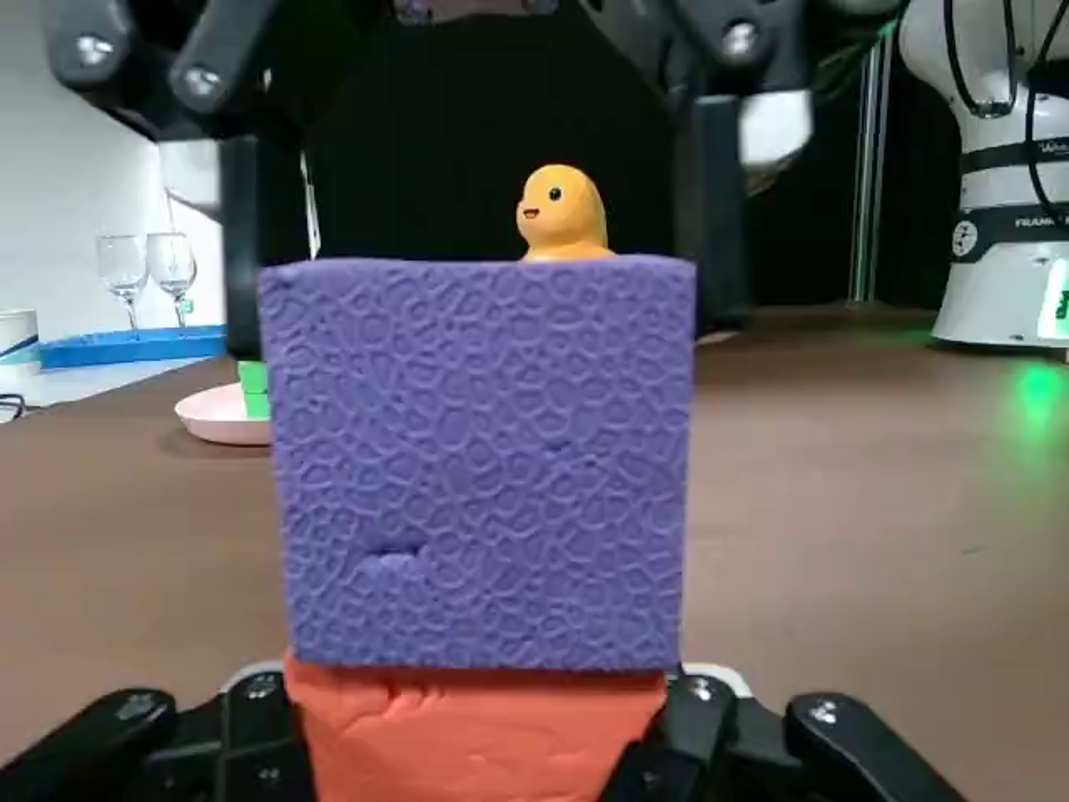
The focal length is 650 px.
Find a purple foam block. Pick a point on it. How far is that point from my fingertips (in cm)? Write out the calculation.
Where the fingertips would meet: pixel (503, 620), depth ≈ 15.6 cm
Purple foam block: pixel (480, 418), depth ≈ 8.7 cm
Forward = object depth − fingertip depth = 8.7 − 15.6 = -6.9 cm
Right of the fingertips ≈ 0.1 cm
Down from the fingertips ≈ -5.0 cm
Total distance = √(forward² + right² + down²) = √((-6.9)² + 0.1² + (-5.0)²) = 8.5 cm
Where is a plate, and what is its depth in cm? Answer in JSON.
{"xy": [212, 416], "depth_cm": 50.2}
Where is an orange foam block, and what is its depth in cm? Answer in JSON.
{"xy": [395, 734], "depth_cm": 10.1}
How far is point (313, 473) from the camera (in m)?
0.090
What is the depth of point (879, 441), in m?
0.407
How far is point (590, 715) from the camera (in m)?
0.099
